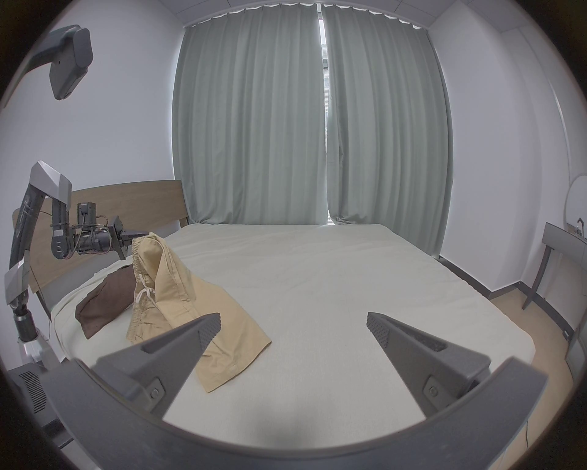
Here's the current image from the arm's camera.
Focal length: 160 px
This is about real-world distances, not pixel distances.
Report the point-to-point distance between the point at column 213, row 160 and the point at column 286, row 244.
1085 millimetres
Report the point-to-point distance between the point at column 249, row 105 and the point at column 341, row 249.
1421 millimetres
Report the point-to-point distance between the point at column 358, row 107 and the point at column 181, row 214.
1917 millimetres
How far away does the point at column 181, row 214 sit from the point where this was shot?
1381 millimetres
